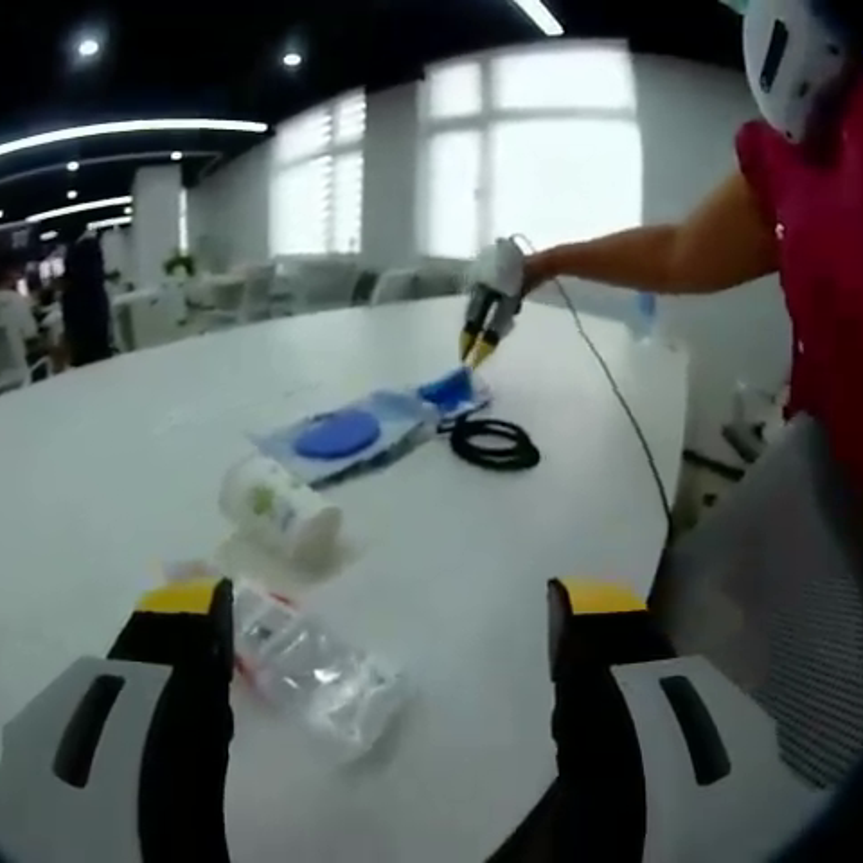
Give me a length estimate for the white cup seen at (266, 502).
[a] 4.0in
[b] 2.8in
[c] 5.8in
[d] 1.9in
[a] 4.0in
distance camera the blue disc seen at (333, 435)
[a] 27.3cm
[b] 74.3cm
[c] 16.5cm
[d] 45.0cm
[d] 45.0cm
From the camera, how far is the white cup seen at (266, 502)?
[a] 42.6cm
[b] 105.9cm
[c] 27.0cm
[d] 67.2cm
[c] 27.0cm
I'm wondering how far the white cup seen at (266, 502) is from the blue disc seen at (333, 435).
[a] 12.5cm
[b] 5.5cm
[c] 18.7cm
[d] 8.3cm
[c] 18.7cm
